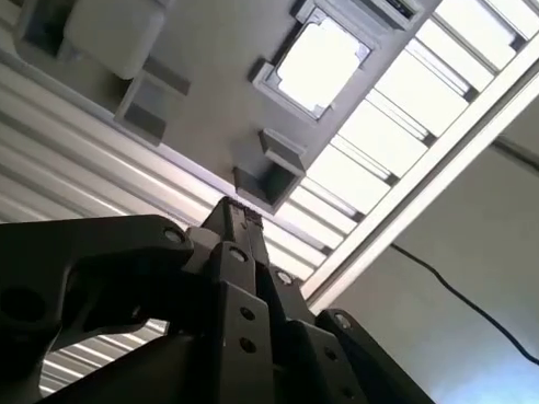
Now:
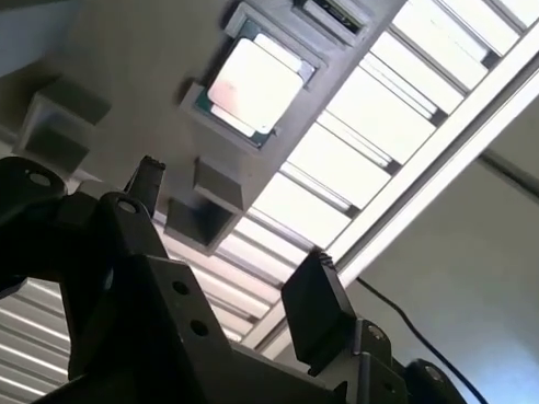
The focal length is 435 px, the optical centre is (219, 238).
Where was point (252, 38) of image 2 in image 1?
[319, 24]
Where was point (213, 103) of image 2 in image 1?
[281, 80]
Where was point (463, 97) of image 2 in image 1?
[493, 77]
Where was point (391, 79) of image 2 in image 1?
[431, 61]
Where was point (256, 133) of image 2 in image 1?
[317, 106]
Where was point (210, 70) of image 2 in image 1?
[280, 51]
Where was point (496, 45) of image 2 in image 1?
[524, 30]
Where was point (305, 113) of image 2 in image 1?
[357, 90]
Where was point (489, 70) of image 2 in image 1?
[516, 52]
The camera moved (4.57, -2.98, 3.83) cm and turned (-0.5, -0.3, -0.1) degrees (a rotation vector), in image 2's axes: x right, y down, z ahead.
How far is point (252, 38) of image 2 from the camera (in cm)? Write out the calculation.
Same point in image 1: (319, 24)
Lens distortion: small
Without the rotation = (319, 24) rotated by (0.5, 0.3, 0.1) degrees = (322, 19)
Shift in x = 322 - 252 = 70 px
Pixels from centre = 322 - 219 = 103 px
Depth = (focal length · move right - pixels from centre · move ahead) / shift = (435 · 4.57 - 103 · 3.83) / 70 = (1987.95 - 394.49) / 70 = 1593.46 / 70 = 22.8 cm
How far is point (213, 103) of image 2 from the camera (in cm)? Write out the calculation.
Same point in image 1: (281, 80)
Lens distortion: small
Without the rotation = (281, 80) rotated by (0.5, 0.3, 0.1) degrees = (284, 76)
Shift in x = 284 - 213 = 71 px
Pixels from centre = 284 - 219 = 65 px
Depth = (focal length · move right - pixels from centre · move ahead) / shift = (435 · 4.57 - 65 · 3.83) / 71 = (1987.95 - 248.95) / 71 = 1739 / 71 = 24.5 cm
